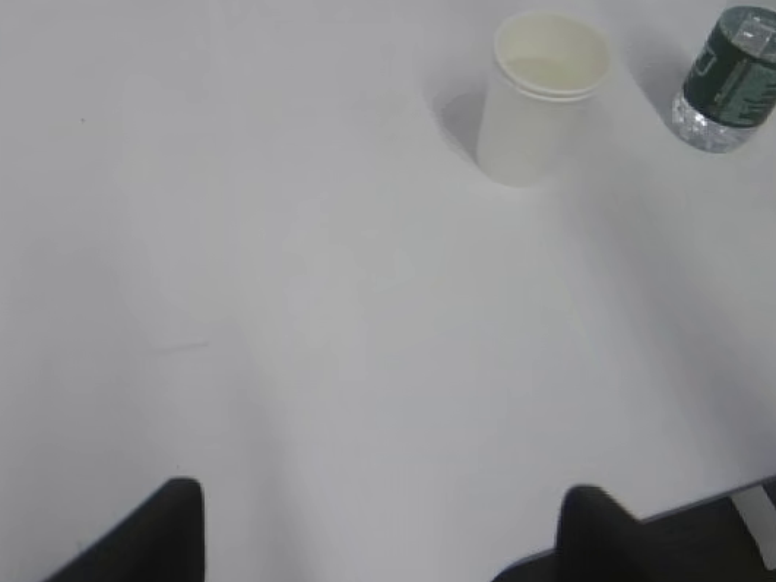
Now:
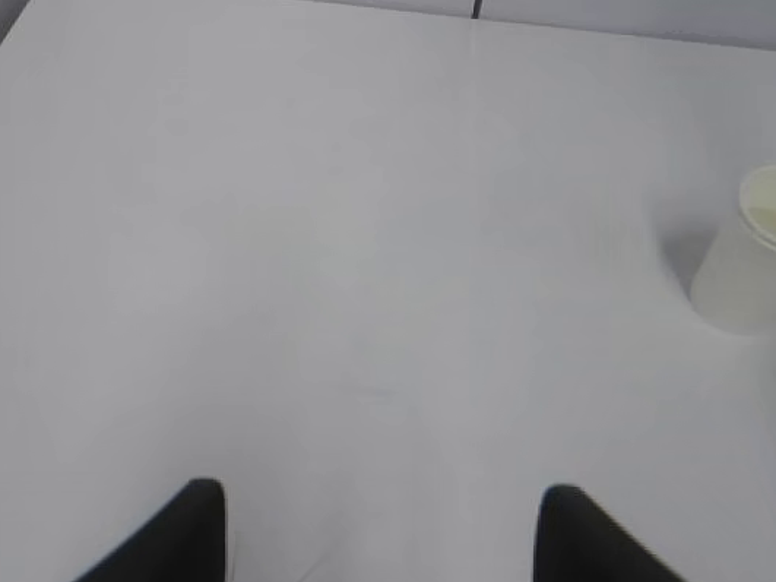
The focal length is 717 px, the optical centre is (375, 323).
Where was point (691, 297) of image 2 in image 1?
[478, 160]
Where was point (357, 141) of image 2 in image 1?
[97, 68]
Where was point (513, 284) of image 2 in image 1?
[305, 189]
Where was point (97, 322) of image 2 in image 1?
out of view
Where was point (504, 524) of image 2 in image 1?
[350, 432]
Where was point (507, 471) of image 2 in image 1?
[342, 380]
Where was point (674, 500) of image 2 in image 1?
[499, 361]
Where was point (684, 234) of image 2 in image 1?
[458, 99]
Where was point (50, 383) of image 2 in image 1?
out of view
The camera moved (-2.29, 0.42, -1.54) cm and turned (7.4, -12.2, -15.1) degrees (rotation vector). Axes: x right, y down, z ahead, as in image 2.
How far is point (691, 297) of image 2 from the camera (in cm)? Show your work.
Match in image 1: (478, 160)
Lens distortion: small
Without the rotation = (478, 160) rotated by (-7.4, 12.2, 15.1) degrees = (665, 302)
Disparity in x = 665 - 691 = -26 px
Pixels from centre = 665 - 375 = 290 px
Depth = (focal length · move right - pixels from centre · move ahead) / disparity = (717 · (-2.29) - 290 · (-1.54)) / (-26) = (-1641.93 - (-446.6)) / (-26) = -1195.33 / (-26) = 46.0 cm
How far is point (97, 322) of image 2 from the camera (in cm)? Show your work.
Match in image 1: out of view, so can't triangulate
Depth by eye ≈ 41.3 cm
